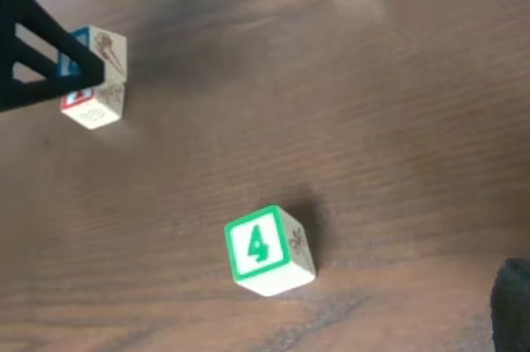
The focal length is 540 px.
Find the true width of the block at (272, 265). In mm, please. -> Close to 37 mm.
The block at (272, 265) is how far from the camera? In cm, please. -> Estimated at 23.7 cm.
